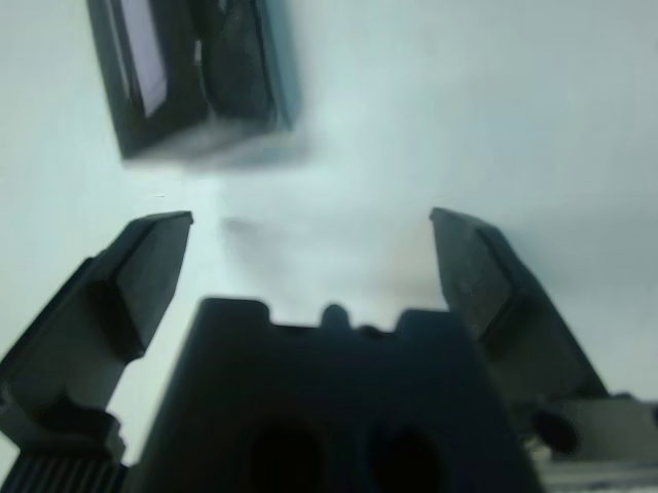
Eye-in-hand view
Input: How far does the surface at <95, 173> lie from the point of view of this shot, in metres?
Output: 0.145 m from the camera.
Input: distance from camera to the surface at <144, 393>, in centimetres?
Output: The camera is 16.2 cm from the surface at <144, 393>.
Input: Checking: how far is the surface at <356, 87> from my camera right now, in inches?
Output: Looks like 4.7 in.
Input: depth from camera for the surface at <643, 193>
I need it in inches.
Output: Around 4.3 in.
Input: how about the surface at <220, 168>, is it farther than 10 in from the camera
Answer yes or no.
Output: No.
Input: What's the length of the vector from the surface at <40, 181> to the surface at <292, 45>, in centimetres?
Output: roughly 14.1 cm
